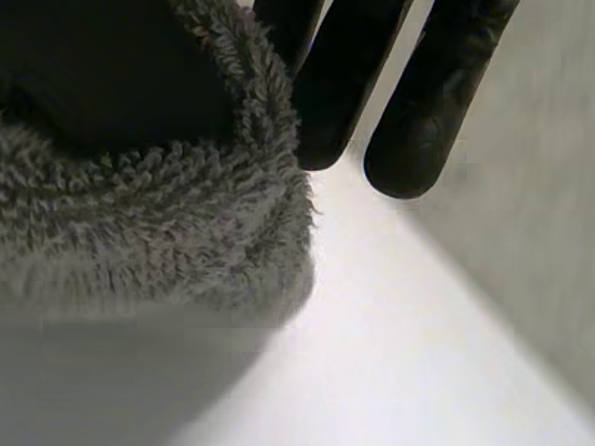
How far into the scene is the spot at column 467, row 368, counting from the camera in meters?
Depth: 0.504 meters.

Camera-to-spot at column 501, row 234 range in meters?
Around 0.624 meters.

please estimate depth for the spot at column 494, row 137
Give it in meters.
The depth is 0.614 meters.

